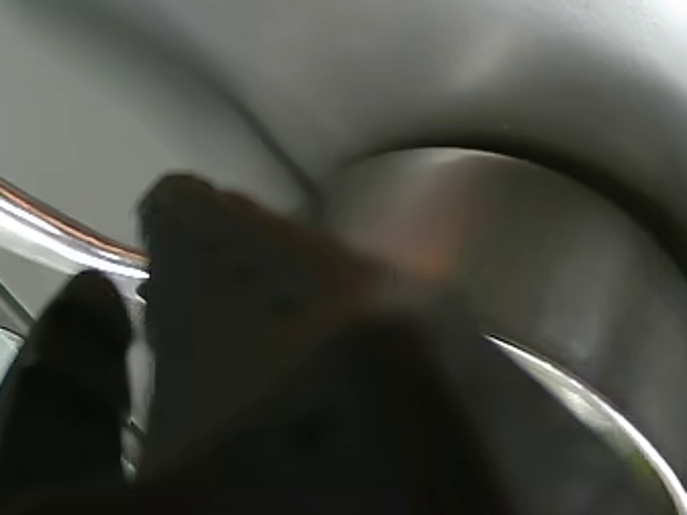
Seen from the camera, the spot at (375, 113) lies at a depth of 0.33 m.
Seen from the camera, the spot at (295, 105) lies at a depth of 0.34 m.
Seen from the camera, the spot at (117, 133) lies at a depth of 0.39 m.
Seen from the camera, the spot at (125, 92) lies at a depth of 0.37 m.
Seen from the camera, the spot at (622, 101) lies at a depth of 0.28 m.
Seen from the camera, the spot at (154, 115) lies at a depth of 0.37 m.
